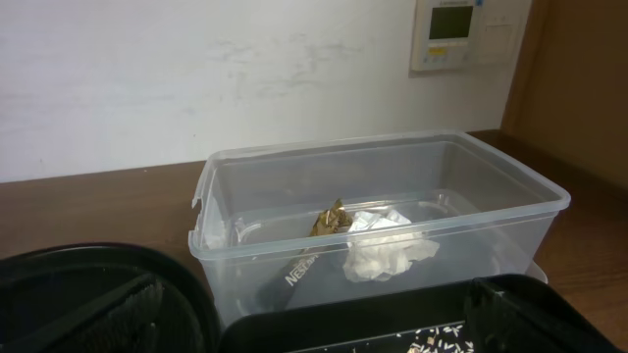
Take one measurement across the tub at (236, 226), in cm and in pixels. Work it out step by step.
Real size: about 31.9 cm
Edge pixels: (188, 244), (563, 188)
Size in the image = sqrt((563 - 188)^2 + (244 - 188)^2) = 379 px
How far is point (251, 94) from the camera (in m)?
0.578
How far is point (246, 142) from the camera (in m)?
0.619
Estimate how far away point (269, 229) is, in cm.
40.8
